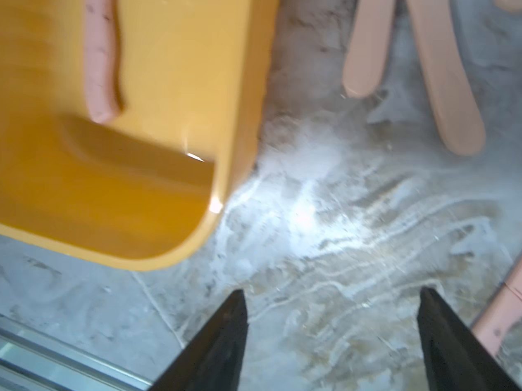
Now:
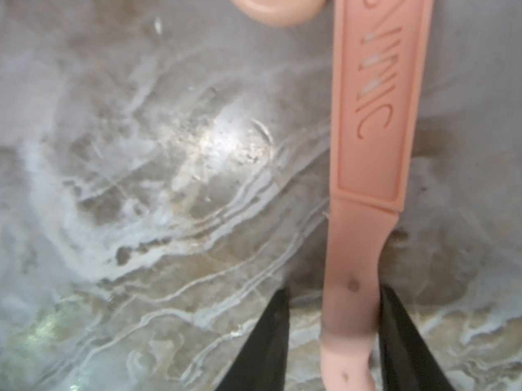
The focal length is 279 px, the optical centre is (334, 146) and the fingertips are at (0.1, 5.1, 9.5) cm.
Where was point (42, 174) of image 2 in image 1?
[306, 195]
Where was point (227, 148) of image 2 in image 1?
[400, 198]
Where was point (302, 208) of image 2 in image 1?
[425, 232]
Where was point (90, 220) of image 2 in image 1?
[317, 221]
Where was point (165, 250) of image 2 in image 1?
[348, 244]
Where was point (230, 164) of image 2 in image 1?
[398, 205]
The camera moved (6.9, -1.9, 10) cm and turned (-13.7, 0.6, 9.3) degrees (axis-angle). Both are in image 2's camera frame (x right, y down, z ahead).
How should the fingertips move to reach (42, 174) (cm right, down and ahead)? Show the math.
In image 1: (306, 195)
Lens distortion: small
With the camera's turn undone = (306, 195) rotated by (13.7, -0.6, -9.3) degrees = (306, 132)
Shift in x = 306 - 42 = 264 px
Pixels from centre = 306 - 334 = -28 px
Depth = (focal length * move right - pixels from centre * move ahead) / shift = (279 * 6.9 - (-28) * 10) / 264 = (1925.1 - (-280)) / 264 = 2205.1 / 264 = 8.4 cm
Right of the camera = (x - centre x) * depth / focal length = (42 - 334) * 8.4 / 279 = -8.8 cm
Down from the camera = (y - centre y) * depth / focal length = (174 - 146) * 8.4 / 279 = 0.8 cm
Offset = (right, down, depth) - fingertips = (-8.8, 0.8, 8.4) - (0.1, 5.1, 9.5) = (-8.9, -4.3, -1.1) cm
If I closed now, would that point be between the fingertips? no
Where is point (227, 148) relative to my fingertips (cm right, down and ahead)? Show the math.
In image 1: (400, 198)
Lens distortion: small
With the camera's turn undone = (400, 198) rotated by (13.7, -0.6, -9.3) degrees = (398, 120)
Shift in x = 398 - 227 = 171 px
Pixels from centre = 398 - 334 = 64 px
Depth = (focal length * move right - pixels from centre * move ahead) / shift = (279 * 6.9 - 64 * 10) / 171 = (1925.1 - 640) / 171 = 1285.1 / 171 = 7.5 cm
Right of the camera = (x - centre x) * depth / focal length = (227 - 334) * 7.5 / 279 = -2.9 cm
Down from the camera = (y - centre y) * depth / focal length = (148 - 146) * 7.5 / 279 = 0.1 cm
Offset = (right, down, depth) - fingertips = (-2.9, 0.1, 7.5) - (0.1, 5.1, 9.5) = (-3.0, -5.0, -2.0) cm
If I closed now, would that point be between the fingertips? no
